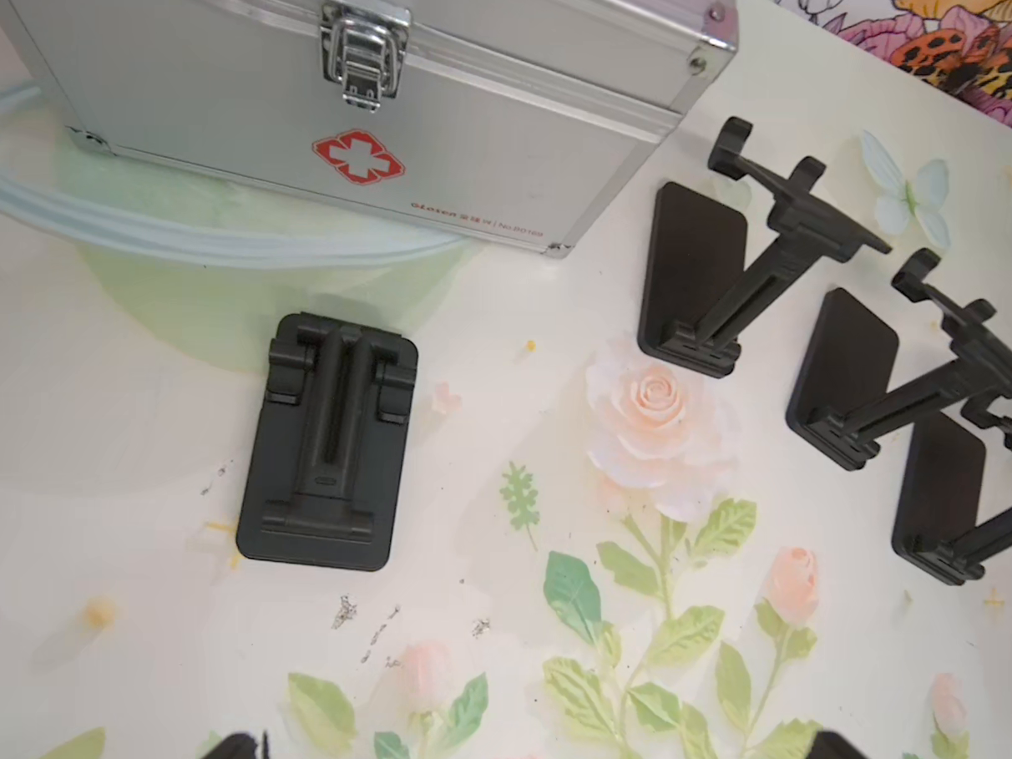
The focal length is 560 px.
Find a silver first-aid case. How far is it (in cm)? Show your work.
Pixel: (362, 95)
Edges: (58, 110), (686, 110)
Size in the image = 686 − 58 = 628 px
Actual size ≈ 26.5 cm
Distance = focal length × actual size ÷ size in the image = 560 × 26.5 ÷ 628 = 23.6 cm
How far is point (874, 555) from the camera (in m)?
0.409
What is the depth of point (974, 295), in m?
0.491
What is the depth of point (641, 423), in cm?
35.6
